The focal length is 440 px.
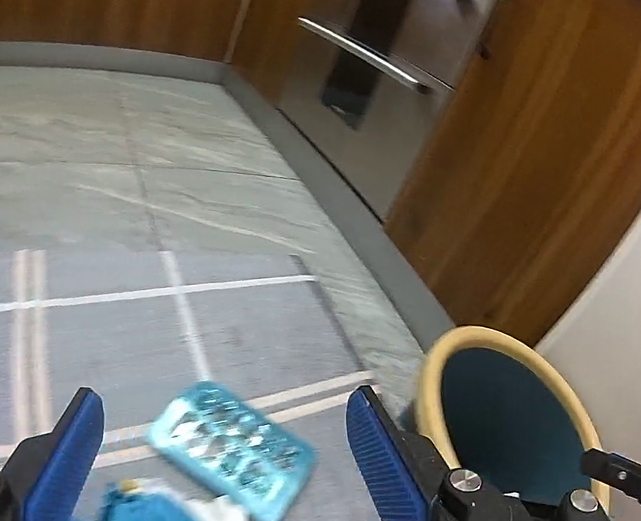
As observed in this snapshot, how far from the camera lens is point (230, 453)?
0.24m

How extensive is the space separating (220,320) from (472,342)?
250 millimetres

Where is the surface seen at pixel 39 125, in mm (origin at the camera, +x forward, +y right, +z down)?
(884, -682, -358)

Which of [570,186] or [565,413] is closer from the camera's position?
[565,413]

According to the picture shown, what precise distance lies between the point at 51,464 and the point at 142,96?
1.41 m

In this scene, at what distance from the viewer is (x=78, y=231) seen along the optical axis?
664mm

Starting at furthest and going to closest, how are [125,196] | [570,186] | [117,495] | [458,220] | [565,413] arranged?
[125,196] > [458,220] > [570,186] > [565,413] > [117,495]

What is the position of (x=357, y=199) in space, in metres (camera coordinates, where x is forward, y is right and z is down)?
(0.963, 0.085, -0.135)

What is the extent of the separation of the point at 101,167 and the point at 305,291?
0.68m

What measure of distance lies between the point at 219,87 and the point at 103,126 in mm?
687

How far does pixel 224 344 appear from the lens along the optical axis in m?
0.32

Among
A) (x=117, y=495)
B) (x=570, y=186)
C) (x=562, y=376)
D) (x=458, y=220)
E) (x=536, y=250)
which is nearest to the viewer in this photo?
(x=117, y=495)

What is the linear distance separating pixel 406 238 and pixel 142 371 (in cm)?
65.1

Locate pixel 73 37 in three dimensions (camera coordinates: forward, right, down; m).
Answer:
(1.182, -0.803, -0.801)

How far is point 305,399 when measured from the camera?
0.31m

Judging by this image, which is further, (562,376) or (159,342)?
(562,376)

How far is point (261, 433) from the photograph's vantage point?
0.27 meters

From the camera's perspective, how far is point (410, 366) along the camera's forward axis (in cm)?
76.1

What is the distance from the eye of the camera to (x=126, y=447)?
0.22 meters

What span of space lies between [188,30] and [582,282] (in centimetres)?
147.1

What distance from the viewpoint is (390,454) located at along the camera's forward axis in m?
0.09

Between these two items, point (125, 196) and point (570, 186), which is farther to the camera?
point (125, 196)

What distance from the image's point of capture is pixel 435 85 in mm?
763
